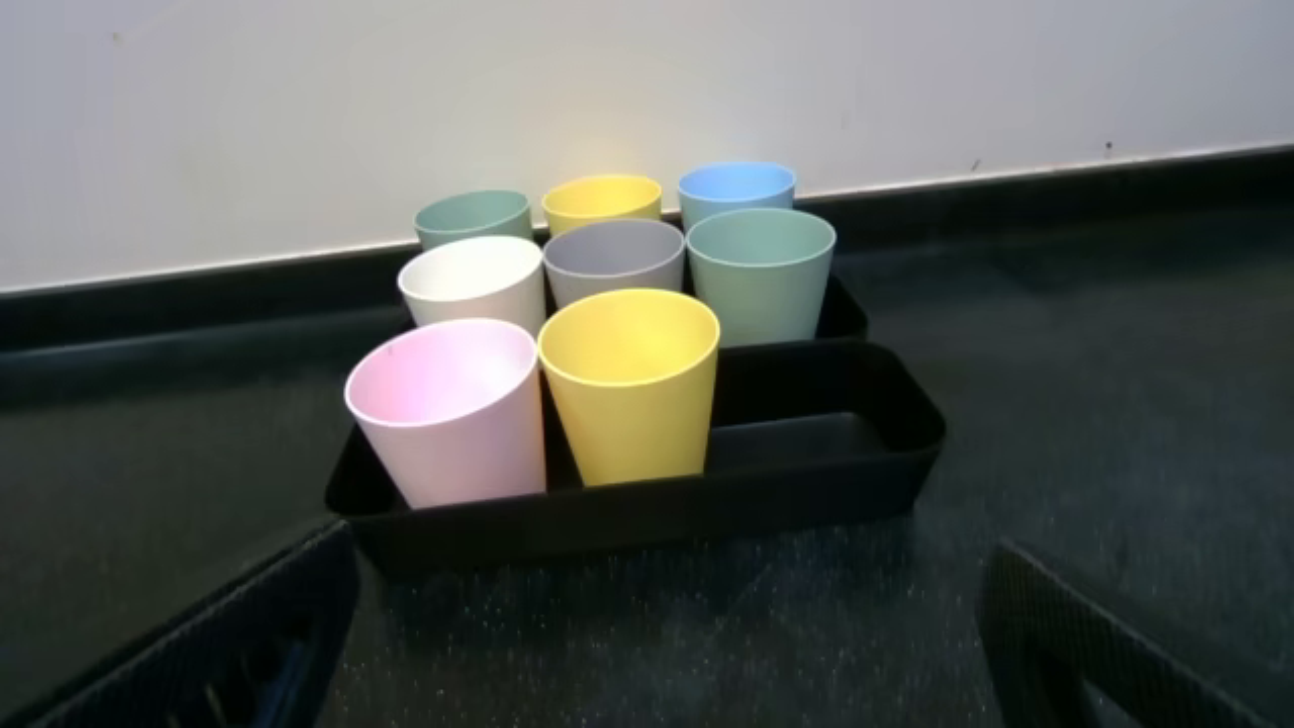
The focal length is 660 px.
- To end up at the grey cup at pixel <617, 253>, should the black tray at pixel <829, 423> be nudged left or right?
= left
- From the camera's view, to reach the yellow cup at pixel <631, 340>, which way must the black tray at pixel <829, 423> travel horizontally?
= left
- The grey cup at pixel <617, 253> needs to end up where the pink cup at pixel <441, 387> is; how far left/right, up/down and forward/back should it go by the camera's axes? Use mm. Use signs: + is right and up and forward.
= -74, -71, -80
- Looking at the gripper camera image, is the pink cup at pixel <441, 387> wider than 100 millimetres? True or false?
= false
